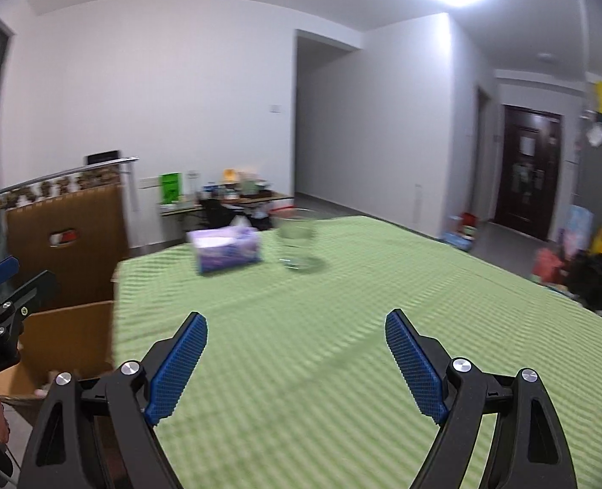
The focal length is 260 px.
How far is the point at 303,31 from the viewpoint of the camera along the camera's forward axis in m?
2.432

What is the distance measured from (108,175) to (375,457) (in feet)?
6.859

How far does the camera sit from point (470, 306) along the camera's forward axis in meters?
0.401

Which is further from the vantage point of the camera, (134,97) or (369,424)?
(134,97)

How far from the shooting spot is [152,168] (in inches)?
83.55

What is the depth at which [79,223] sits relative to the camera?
0.516 meters

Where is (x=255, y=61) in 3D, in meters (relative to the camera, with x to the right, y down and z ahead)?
(-0.477, -1.954, 2.288)

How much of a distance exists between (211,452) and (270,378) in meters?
0.115

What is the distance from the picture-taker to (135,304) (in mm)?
379

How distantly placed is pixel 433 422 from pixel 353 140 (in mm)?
3650

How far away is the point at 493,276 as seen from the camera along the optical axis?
1.649ft

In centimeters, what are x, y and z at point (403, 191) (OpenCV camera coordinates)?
(122.7, -63.8, 293.8)

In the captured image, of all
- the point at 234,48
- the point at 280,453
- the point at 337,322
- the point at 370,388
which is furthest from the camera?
the point at 234,48

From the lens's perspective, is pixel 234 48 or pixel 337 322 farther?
pixel 234 48

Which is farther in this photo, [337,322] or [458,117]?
[458,117]

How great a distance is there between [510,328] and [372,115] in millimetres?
3322

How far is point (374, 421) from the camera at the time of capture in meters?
0.216

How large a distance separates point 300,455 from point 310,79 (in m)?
4.639

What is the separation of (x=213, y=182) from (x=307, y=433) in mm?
2612

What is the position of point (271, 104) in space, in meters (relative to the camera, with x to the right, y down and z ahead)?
(-0.318, -1.527, 2.577)

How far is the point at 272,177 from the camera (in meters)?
2.889

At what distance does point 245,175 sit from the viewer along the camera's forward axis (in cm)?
240.0

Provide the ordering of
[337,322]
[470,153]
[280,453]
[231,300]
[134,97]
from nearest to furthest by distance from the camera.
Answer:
1. [280,453]
2. [337,322]
3. [231,300]
4. [134,97]
5. [470,153]
